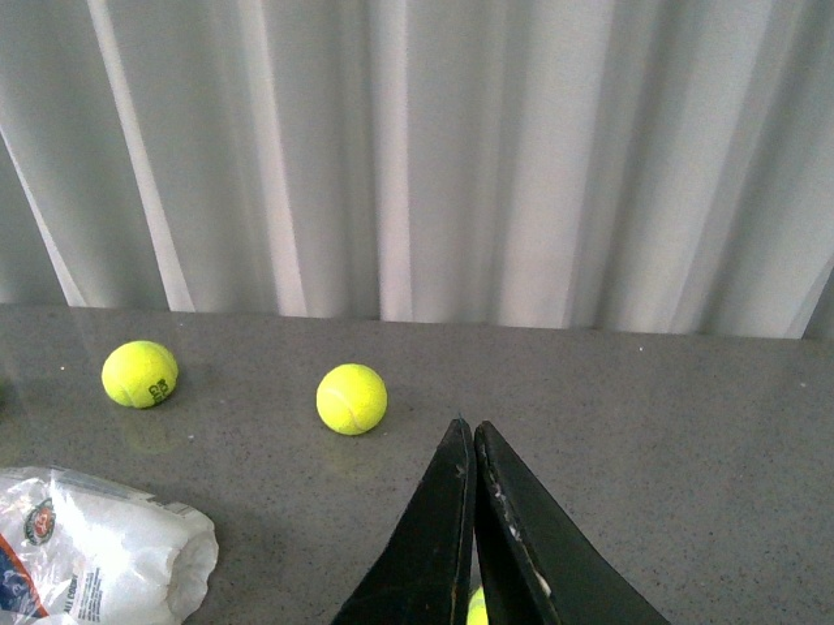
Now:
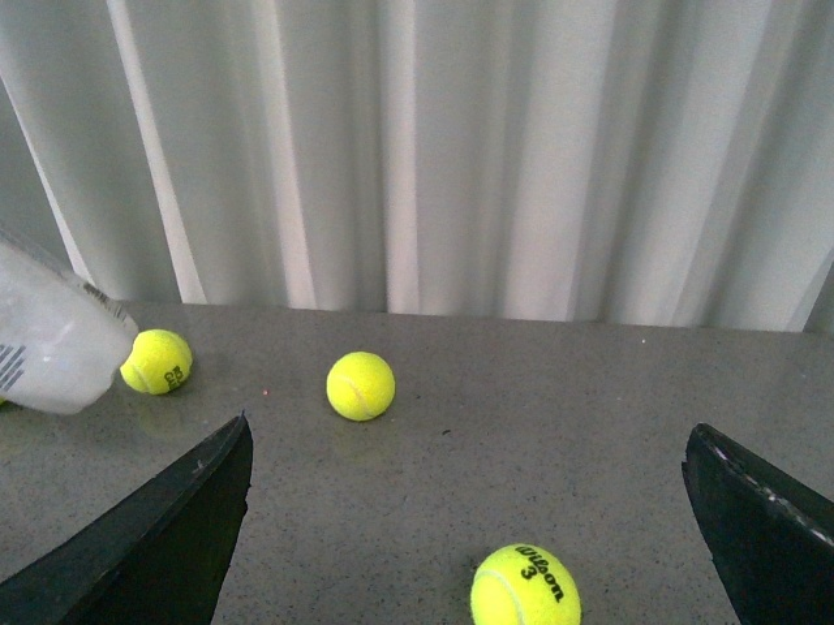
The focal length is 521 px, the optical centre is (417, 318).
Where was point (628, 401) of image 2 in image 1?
[626, 412]
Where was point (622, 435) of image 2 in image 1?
[620, 448]
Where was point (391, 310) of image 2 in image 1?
[384, 317]
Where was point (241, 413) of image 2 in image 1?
[229, 427]
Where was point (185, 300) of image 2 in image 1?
[173, 307]
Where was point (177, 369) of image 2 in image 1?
[162, 381]
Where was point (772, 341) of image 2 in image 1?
[771, 348]
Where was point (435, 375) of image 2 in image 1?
[429, 386]
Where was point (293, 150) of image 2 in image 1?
[282, 154]
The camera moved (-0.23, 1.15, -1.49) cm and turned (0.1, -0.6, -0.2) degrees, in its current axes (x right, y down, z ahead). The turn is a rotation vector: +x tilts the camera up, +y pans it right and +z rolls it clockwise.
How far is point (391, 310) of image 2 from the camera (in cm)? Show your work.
Match in image 1: (384, 317)
Lens distortion: small
Without the rotation = (384, 317) rotated by (-0.1, 0.6, 0.2) degrees = (389, 318)
Shift in y = 318 − 310 = 8 px, too small to triangulate
Depth ≈ 71.8 cm
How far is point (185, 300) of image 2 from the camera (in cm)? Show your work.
Match in image 1: (173, 307)
Lens distortion: small
Without the rotation = (173, 307) rotated by (-0.1, 0.6, 0.2) degrees = (180, 307)
Shift in y = 307 − 300 = 7 px, too small to triangulate
Depth ≈ 72.9 cm
